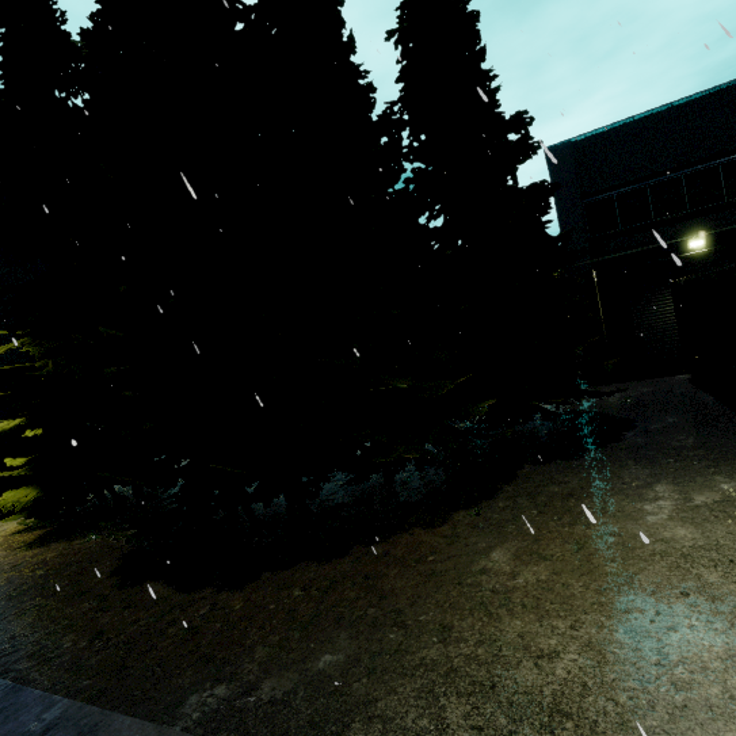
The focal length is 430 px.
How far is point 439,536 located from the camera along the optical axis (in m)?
7.15

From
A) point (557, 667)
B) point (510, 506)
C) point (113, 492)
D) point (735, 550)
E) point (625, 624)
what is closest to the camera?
point (557, 667)

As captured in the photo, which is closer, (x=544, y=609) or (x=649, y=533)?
(x=544, y=609)

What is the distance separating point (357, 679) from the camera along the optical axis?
4.37 meters

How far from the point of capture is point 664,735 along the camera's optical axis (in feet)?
10.3

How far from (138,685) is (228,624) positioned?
114 cm

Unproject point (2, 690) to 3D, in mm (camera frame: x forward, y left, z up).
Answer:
(5223, 4268, -3782)

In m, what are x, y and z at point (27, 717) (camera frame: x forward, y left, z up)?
(4.65, 3.54, -3.65)

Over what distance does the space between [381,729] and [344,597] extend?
2.24m

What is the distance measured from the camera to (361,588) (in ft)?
19.8

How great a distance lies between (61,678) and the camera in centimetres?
547

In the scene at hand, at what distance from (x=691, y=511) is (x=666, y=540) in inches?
39.4

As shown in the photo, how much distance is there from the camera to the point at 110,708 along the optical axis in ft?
15.6

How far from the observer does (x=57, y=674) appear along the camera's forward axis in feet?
18.3

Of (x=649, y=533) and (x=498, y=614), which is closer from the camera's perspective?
(x=498, y=614)

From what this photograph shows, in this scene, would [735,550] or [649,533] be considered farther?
[649,533]

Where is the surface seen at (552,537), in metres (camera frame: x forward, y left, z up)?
(6.34, -2.73, -2.51)

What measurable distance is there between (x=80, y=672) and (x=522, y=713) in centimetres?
528

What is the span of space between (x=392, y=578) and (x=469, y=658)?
1948 mm

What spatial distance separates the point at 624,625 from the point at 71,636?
732 cm

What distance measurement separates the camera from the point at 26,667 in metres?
5.88

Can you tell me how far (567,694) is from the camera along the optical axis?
3673mm

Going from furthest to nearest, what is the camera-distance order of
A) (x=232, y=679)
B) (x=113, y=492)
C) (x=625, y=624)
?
(x=113, y=492), (x=232, y=679), (x=625, y=624)
